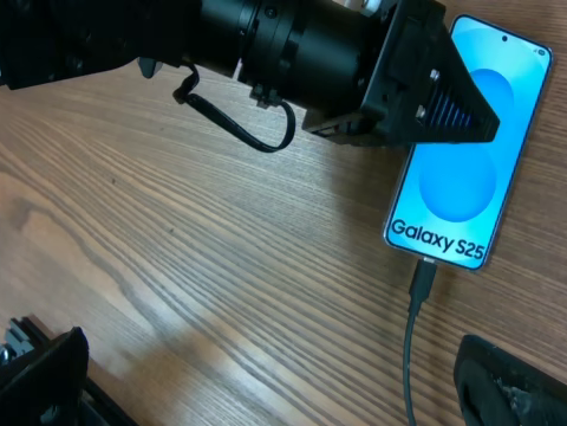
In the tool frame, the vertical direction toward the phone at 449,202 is down.
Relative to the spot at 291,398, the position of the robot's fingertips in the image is higher.
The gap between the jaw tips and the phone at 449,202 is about 0.181 meters.
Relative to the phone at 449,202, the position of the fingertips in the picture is lower.
